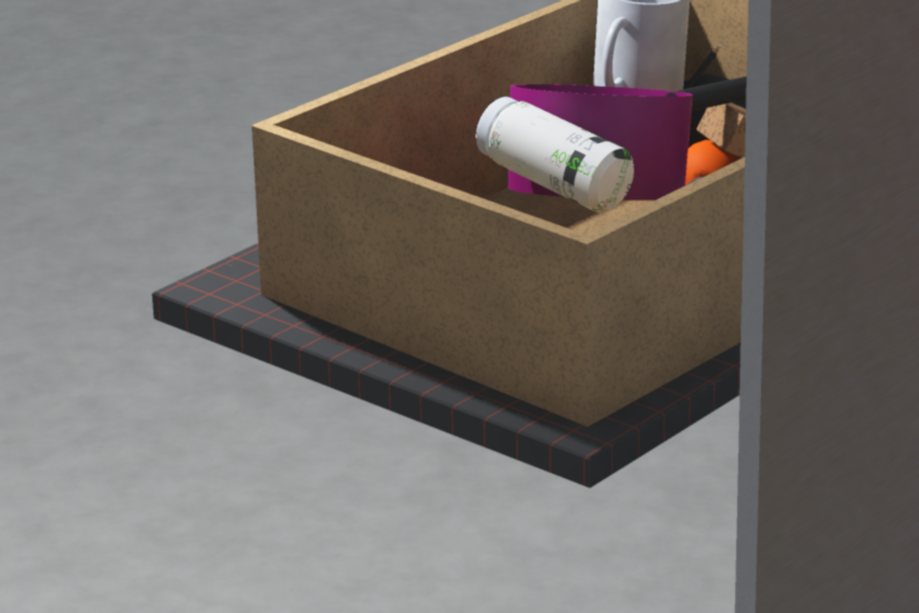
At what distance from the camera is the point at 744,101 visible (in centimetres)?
291.1

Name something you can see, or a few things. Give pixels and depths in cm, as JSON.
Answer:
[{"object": "jar", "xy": [555, 154], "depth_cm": 259.2}]

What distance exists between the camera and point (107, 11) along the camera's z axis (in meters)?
5.786

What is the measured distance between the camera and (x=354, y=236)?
2615 mm

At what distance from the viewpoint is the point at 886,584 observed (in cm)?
252.3

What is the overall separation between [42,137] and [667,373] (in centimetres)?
282.8

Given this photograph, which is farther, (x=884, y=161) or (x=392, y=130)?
(x=392, y=130)

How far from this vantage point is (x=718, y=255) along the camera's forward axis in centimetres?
256.1

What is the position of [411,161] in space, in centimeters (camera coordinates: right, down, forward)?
(-4.6, -13.9, 282.0)

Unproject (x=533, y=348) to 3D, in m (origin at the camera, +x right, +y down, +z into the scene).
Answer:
(0.063, 0.035, 2.502)

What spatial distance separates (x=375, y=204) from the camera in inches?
101.60

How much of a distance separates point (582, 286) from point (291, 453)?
174.5 centimetres

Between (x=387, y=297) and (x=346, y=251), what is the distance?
0.058 metres

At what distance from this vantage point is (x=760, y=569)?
2348 mm

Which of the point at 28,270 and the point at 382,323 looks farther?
the point at 28,270

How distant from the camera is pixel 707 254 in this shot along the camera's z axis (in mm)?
2548

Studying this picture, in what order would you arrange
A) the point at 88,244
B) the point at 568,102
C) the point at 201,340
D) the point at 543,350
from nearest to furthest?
the point at 543,350 < the point at 568,102 < the point at 201,340 < the point at 88,244

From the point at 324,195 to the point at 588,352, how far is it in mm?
315
